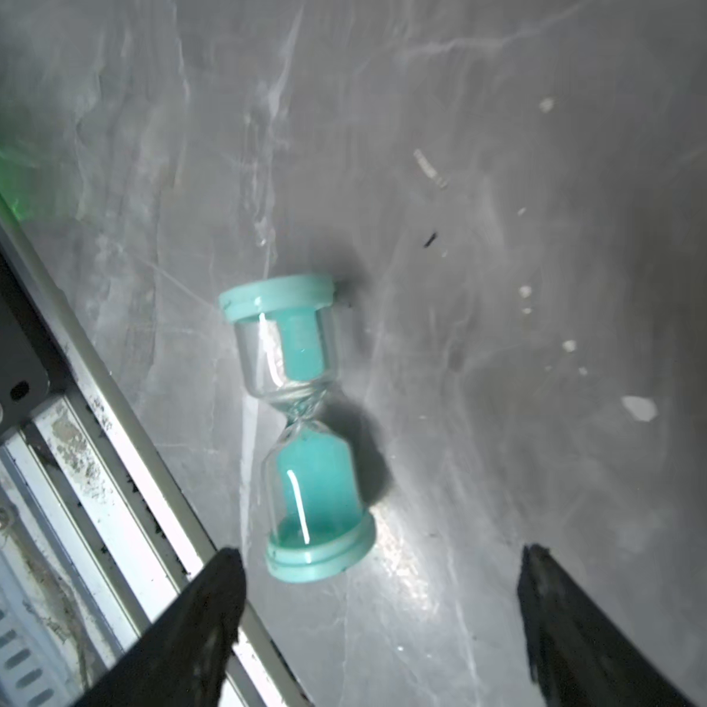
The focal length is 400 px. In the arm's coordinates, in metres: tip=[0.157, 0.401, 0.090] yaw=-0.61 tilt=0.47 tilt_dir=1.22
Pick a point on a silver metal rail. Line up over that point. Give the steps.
Silver metal rail: at (129, 429)
Where the gripper would land: (393, 465)
Error right in the picture ≈ -0.128 m
Error up in the picture ≈ 0.010 m
Picture right, in the arm's axes = (cos(yaw), sin(yaw)) = (cos(-0.61), sin(-0.61)) = (0.820, -0.573)
Picture up, in the arm's axes = (-sin(yaw), cos(yaw)) = (0.573, 0.820)
Move = error right × picture right + error up × picture up = -0.128 × (0.820, -0.573) + 0.010 × (0.573, 0.820) = (-0.099, 0.082) m
Target = tip + move = (0.157, 0.401) + (-0.099, 0.082) = (0.058, 0.483) m
Length of the move = √((-0.099)² + 0.082²) = 0.129 m
Lined up before moving (within 0.02 m)? 0.129 ≥ 0.02, so no
